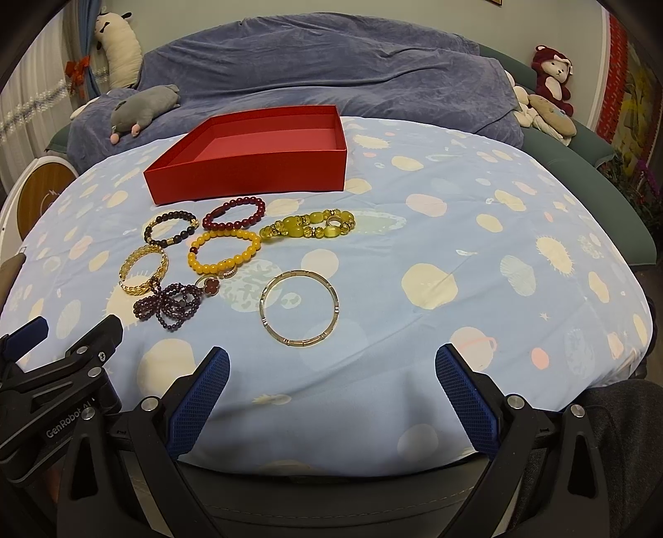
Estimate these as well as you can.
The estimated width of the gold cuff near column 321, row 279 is 5.5 cm.
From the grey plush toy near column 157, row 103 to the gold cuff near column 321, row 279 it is 131.5 cm.
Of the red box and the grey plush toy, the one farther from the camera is the grey plush toy.
